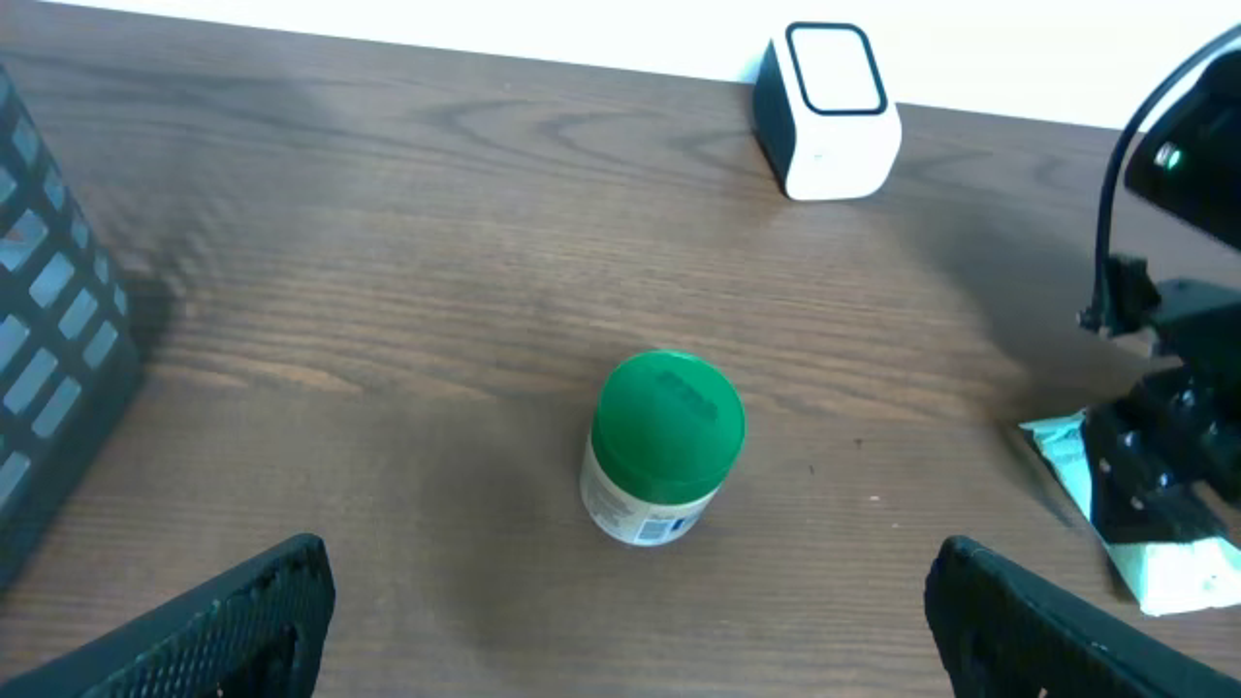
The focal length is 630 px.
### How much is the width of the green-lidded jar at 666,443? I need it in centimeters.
Approx. 6.0 centimeters.

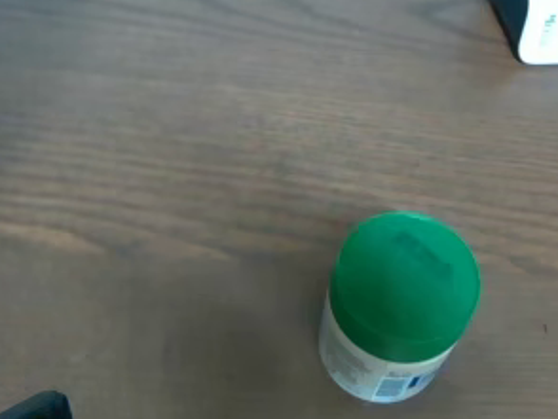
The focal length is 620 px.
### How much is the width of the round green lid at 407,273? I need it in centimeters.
Approx. 6.3 centimeters.

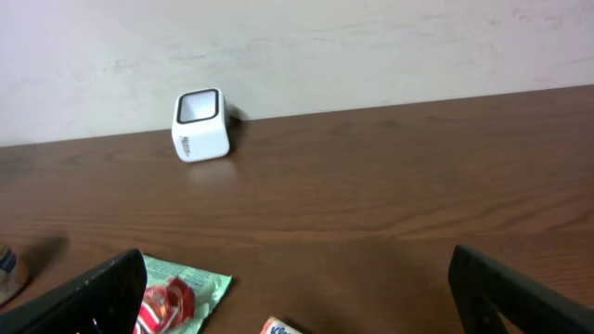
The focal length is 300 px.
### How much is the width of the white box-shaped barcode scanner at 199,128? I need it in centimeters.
Approx. 8.8 centimeters.

